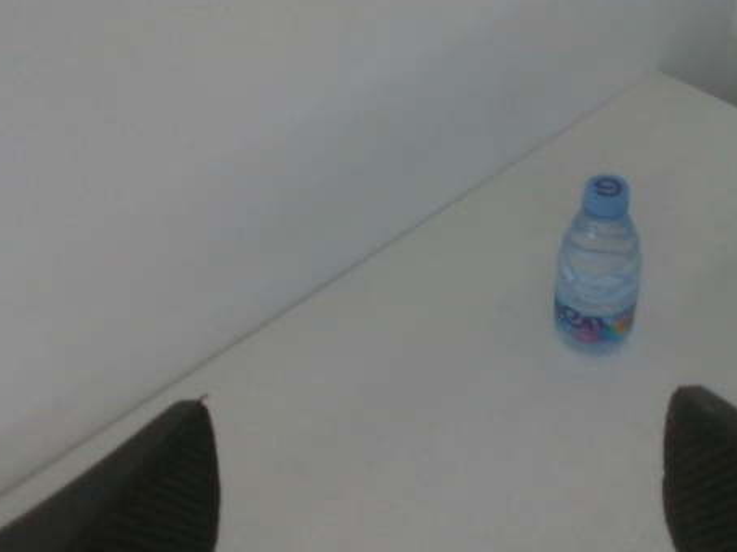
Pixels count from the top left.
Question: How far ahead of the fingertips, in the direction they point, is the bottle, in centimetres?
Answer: roughly 40.6 cm

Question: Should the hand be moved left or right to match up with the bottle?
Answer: right

